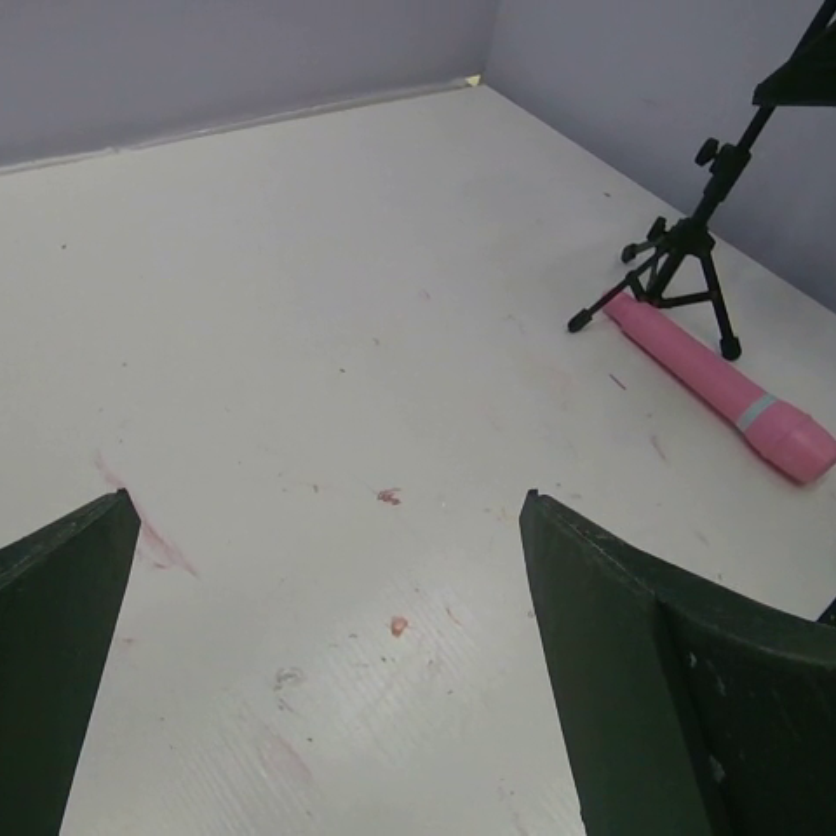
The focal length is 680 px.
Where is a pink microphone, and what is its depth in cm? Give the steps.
Location: (779, 431)
Endpoints: (622, 292), (826, 471)
Span in pixels = √((826 − 622)² + (471 − 292)²) = 271 px
Real span ≈ 22.3 cm
Depth = focal length × real span ÷ span in pixels = 680 × 22.3 ÷ 271 = 56.0 cm
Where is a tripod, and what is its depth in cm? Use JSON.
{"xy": [678, 242], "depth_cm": 58.7}
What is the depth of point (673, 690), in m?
0.080
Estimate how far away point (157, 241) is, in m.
0.602
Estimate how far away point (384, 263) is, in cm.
63.6
